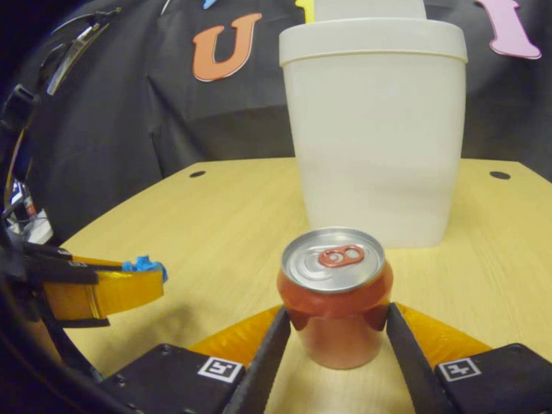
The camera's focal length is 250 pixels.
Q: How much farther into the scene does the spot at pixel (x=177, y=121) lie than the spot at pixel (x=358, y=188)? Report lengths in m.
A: 0.644
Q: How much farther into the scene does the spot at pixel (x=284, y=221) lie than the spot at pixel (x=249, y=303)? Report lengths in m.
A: 0.146
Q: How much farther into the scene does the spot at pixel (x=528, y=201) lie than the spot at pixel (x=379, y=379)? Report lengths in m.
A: 0.136
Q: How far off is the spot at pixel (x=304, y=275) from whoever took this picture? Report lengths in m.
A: 0.116
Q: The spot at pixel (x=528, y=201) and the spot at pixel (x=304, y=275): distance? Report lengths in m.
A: 0.478
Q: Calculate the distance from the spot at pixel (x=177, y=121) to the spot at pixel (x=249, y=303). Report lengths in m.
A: 0.932
